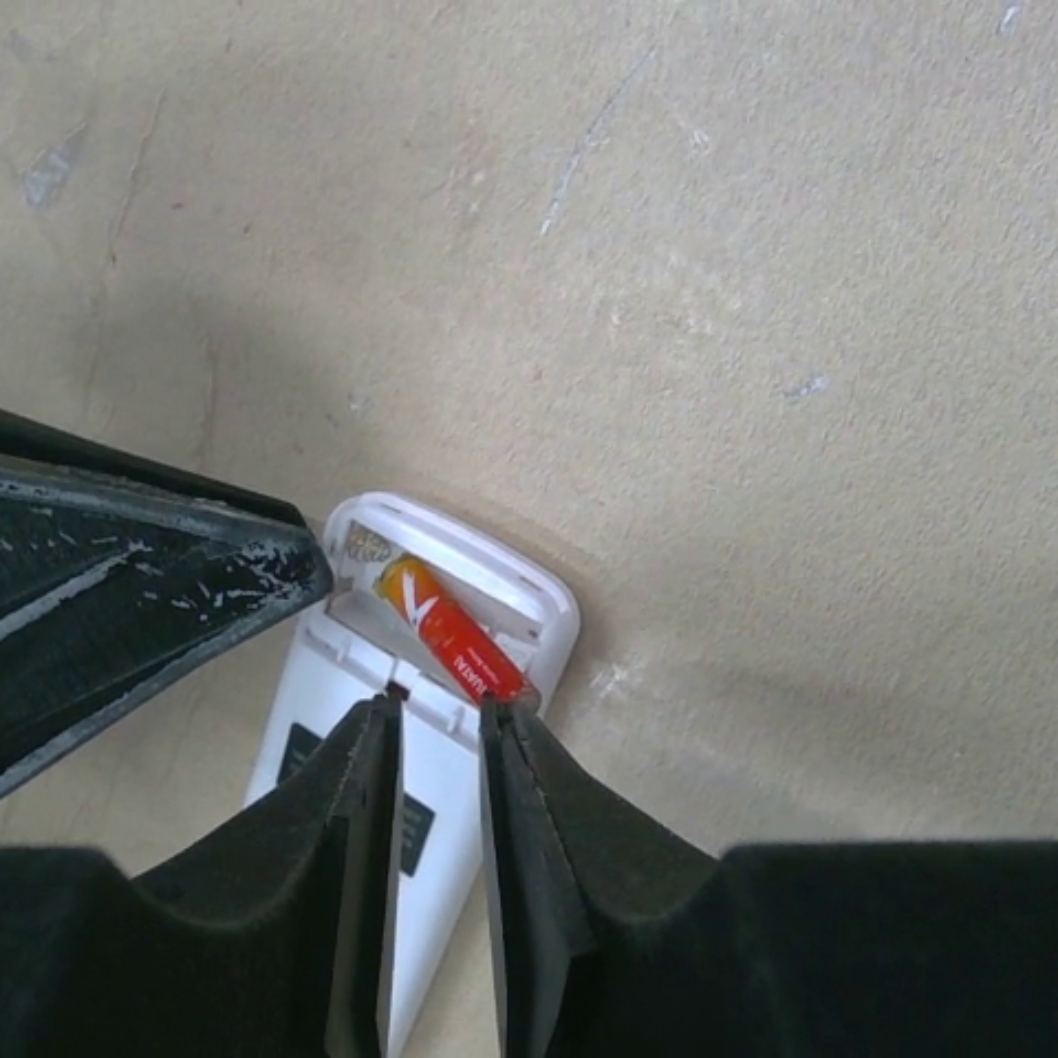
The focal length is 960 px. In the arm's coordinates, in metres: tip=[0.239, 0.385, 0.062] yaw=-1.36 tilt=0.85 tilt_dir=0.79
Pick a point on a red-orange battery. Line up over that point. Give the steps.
Red-orange battery: at (479, 662)
Where the gripper would land: (527, 670)
Offset right in the picture ≈ -0.007 m
Offset up in the picture ≈ 0.001 m
Picture right, in the arm's axes = (cos(yaw), sin(yaw)) = (cos(-1.36), sin(-1.36)) = (0.209, -0.978)
Picture up, in the arm's axes = (-sin(yaw), cos(yaw)) = (0.978, 0.209)
Move = offset right · picture right + offset up · picture up = -0.007 · (0.209, -0.978) + 0.001 · (0.978, 0.209) = (0.000, 0.007) m
Goal = tip + move = (0.239, 0.385) + (0.000, 0.007) = (0.239, 0.392) m
Distance to move = √(0.000² + 0.007²) = 0.007 m
Already lined up (within 0.02 m)? 0.007 < 0.02, so yes
